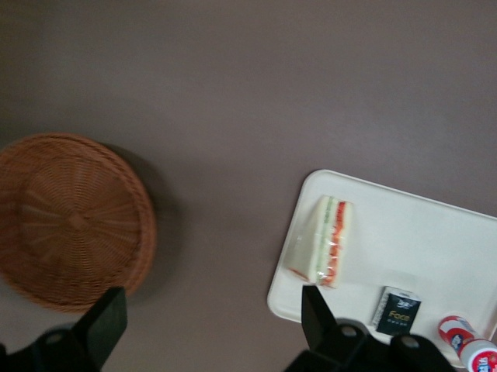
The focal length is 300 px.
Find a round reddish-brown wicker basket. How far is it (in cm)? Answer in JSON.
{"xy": [78, 232], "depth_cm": 50.9}
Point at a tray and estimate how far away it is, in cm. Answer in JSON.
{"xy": [422, 246], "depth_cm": 48.9}
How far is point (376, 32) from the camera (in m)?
0.446
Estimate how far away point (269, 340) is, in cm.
53.8
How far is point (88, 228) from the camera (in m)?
0.506
